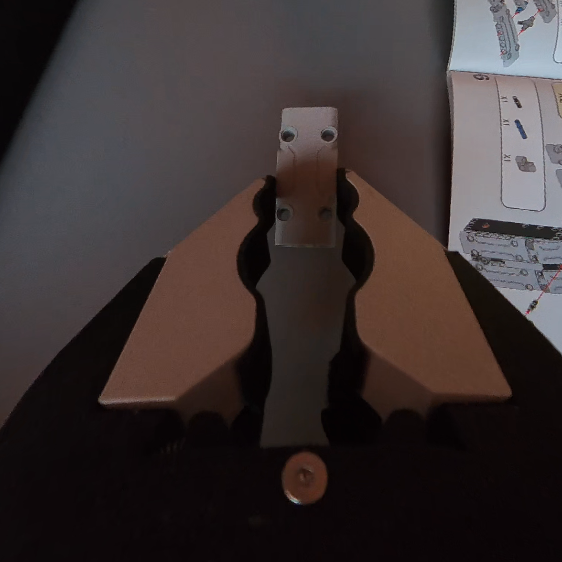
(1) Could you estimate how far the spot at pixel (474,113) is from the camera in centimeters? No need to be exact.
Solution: Roughly 16 centimetres.
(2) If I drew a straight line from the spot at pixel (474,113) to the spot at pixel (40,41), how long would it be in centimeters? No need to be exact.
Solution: Roughly 22 centimetres.
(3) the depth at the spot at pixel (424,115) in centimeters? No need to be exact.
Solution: Roughly 17 centimetres.
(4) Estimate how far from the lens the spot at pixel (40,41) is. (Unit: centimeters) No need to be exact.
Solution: Roughly 19 centimetres.
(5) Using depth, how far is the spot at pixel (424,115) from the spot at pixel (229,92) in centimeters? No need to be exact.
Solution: Roughly 10 centimetres.
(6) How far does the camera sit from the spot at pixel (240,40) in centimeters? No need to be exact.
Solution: Roughly 19 centimetres.
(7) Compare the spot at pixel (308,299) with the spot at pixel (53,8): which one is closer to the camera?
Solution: The spot at pixel (308,299).
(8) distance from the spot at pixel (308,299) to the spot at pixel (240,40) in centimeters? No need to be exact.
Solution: Roughly 14 centimetres.
